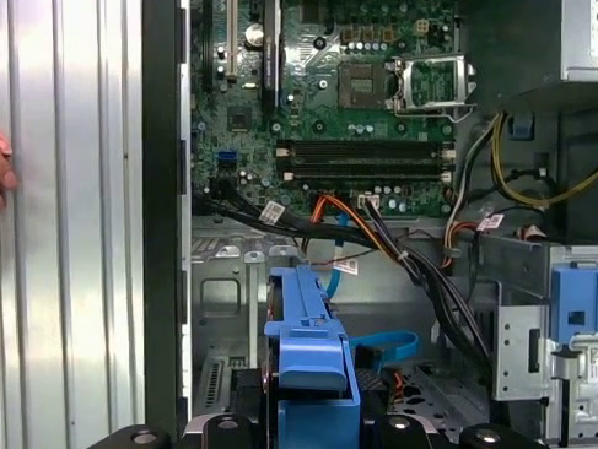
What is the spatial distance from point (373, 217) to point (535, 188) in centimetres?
18.0

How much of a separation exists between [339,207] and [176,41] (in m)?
0.19

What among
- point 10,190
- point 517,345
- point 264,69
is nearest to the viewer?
point 517,345

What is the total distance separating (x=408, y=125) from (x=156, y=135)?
0.26m

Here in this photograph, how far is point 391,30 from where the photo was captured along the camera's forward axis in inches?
16.98

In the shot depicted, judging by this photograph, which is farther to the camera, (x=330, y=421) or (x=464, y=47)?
(x=464, y=47)

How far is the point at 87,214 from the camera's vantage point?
43.9cm

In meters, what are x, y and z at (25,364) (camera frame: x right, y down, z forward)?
(-0.257, 0.132, 0.446)

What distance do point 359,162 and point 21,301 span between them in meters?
0.34

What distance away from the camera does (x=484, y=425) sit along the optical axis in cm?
11.7

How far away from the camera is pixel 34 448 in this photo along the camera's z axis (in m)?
0.45

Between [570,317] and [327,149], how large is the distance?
0.739 ft

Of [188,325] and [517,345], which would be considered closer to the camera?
[188,325]

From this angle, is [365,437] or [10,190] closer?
[365,437]

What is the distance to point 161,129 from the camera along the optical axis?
0.27m

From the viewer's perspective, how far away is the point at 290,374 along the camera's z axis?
0.428 ft

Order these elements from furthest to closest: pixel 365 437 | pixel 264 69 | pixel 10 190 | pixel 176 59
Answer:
pixel 10 190
pixel 264 69
pixel 176 59
pixel 365 437

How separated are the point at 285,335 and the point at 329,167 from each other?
0.29 metres

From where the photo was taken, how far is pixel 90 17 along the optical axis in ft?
1.40

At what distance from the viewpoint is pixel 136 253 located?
44.6cm

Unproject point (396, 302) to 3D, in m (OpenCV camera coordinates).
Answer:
(0.092, 0.074, 0.477)

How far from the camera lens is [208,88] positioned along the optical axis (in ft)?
1.38

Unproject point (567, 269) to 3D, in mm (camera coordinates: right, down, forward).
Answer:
(167, 28, 311)
